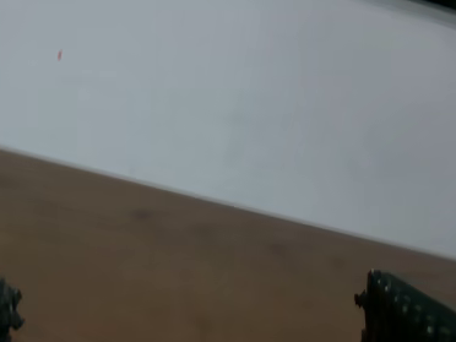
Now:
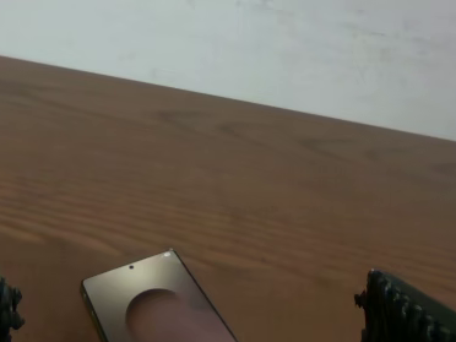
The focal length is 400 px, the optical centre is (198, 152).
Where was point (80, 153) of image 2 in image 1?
[54, 252]
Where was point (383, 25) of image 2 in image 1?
[344, 143]
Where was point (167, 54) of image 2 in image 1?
[146, 155]
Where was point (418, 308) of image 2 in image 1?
on the gripper
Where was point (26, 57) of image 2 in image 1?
[11, 147]
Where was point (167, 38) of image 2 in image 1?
[148, 141]
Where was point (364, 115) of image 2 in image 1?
[329, 223]
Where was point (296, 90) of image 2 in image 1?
[265, 195]
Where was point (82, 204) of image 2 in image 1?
[51, 306]
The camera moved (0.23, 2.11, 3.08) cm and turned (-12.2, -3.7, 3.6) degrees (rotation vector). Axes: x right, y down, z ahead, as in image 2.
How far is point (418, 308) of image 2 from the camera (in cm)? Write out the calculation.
Same point in image 1: it moves with the camera, so can't triangulate
Depth by eye: about 7.3 cm
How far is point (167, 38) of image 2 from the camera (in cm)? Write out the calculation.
Same point in image 1: (148, 141)
Lens distortion: small
Corrected for the turn = (148, 141) rotated by (12.2, 3.7, -3.6) degrees = (170, 57)
Parallax in y = 57 - 38 = 19 px
Pixels from centre = 57 - 152 = -95 px
Depth = (focal length * move down - pixels from centre * move ahead) / parallax = (400 * 2.11 - (-95) * 3.08) / 19 = (844 - (-292.6)) / 19 = 1136.6 / 19 = 59.8 cm
